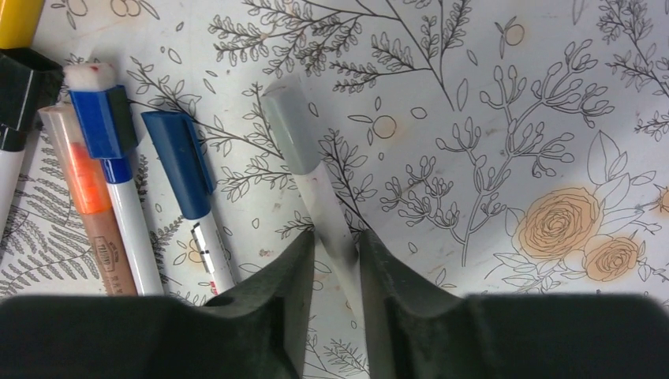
Tell me the distance from the camera to pixel (x=42, y=233). Round it.
14 cm

how far is it pixel (x=326, y=228) to pixel (x=559, y=174)
Round it.
10 cm

What depth would a depth sensor at the camera report for pixel (x=326, y=228)? Round it.
14 cm

How far is pixel (x=555, y=178) from me, looking through this camera? Round it.
15 cm

what is distance between pixel (x=577, y=140) and pixel (x=307, y=123)
Round it.
11 cm

What distance separates pixel (x=208, y=235) from the camera? Round it.
14 cm

Determine whether pixel (x=307, y=123) is located at a distance greater than 31 cm from the camera. True or false?
false

Check whether the distance from the camera to pixel (x=559, y=174) is below 20 cm. True or false?
true

